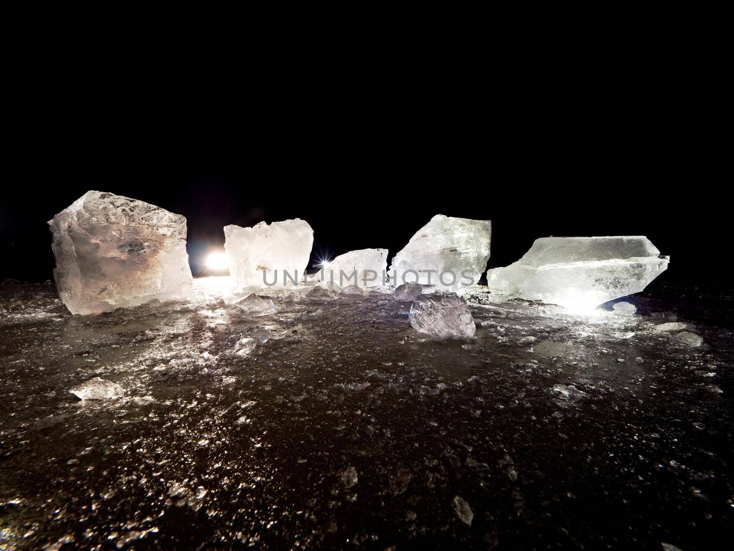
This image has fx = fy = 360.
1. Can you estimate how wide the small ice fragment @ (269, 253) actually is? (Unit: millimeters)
217 mm
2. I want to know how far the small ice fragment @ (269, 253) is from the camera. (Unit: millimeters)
905 mm
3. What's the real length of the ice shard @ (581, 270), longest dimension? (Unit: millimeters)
369 mm
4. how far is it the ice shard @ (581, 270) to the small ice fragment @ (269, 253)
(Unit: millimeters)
692 mm
